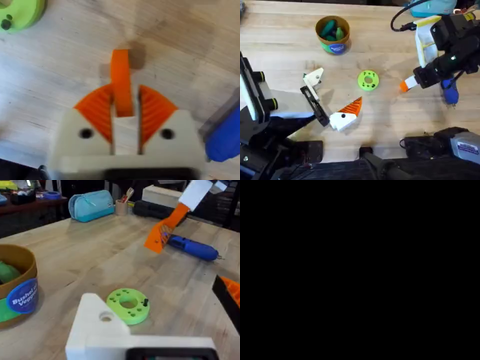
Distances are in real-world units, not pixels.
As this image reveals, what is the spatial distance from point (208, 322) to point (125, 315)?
0.170m

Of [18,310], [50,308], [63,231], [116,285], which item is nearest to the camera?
[18,310]

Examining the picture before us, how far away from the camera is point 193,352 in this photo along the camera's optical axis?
6.6cm

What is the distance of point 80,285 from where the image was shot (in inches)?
16.62

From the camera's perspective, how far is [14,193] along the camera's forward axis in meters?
1.053

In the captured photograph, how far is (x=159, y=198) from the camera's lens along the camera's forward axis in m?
0.836

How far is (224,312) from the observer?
0.382m

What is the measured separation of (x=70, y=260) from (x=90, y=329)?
1.446 ft

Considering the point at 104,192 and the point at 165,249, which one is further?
the point at 104,192

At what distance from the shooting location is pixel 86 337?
0.074 meters

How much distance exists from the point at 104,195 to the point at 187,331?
62.9 centimetres

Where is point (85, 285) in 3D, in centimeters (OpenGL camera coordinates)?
(-7.8, -3.5, -42.3)

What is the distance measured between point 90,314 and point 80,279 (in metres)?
0.361

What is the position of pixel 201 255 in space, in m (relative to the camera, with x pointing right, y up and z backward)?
(0.252, 0.044, -0.548)

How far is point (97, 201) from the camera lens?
0.735m

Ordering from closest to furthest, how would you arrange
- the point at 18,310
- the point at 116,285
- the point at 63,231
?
1. the point at 18,310
2. the point at 116,285
3. the point at 63,231

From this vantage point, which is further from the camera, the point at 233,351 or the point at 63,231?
the point at 63,231

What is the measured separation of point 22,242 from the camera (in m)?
0.558

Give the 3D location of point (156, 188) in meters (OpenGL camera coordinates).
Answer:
(0.176, 0.393, -0.877)

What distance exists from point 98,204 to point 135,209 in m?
0.189

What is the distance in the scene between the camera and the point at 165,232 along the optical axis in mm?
413

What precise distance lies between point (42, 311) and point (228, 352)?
348 millimetres
